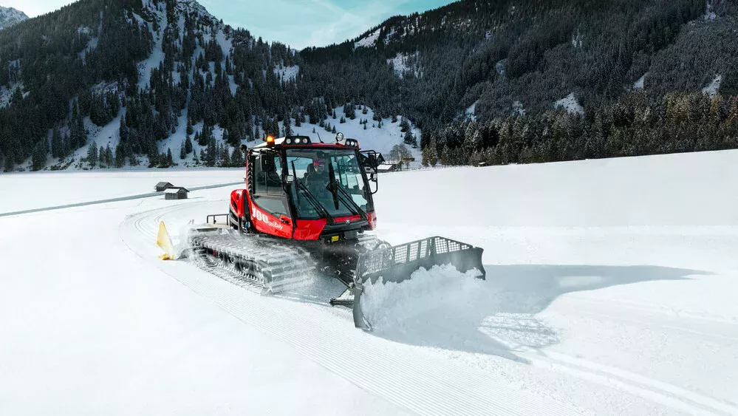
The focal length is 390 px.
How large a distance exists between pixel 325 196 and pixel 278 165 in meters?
0.96

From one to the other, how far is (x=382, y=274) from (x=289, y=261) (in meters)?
1.84

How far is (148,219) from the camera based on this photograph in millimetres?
17734

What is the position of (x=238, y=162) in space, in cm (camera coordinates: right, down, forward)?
(-2607, -918, 7869)

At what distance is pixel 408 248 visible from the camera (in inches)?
231

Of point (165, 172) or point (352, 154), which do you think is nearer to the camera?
point (352, 154)

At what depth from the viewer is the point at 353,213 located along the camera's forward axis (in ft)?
22.6

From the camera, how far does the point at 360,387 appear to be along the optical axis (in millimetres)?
3660

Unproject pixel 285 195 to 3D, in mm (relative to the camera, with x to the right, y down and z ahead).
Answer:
(-1405, -211, 6605)

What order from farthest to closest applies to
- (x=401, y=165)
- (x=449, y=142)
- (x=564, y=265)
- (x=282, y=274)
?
(x=449, y=142)
(x=401, y=165)
(x=564, y=265)
(x=282, y=274)

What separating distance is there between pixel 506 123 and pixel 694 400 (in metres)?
73.4

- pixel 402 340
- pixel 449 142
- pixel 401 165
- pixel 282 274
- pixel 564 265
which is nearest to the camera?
pixel 402 340

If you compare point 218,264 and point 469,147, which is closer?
point 218,264

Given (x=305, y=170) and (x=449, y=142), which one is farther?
(x=449, y=142)

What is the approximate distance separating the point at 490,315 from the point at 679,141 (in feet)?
201

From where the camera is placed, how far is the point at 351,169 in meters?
7.20

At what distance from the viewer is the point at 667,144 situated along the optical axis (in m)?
51.5

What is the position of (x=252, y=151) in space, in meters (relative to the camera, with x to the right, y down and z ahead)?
(-2.31, -1.13, 7.77)

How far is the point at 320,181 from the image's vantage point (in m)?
6.82

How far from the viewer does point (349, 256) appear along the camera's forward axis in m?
6.59

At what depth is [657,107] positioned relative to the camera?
62375 millimetres

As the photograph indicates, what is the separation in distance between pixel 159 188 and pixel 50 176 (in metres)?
42.3

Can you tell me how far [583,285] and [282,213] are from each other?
17.3 feet
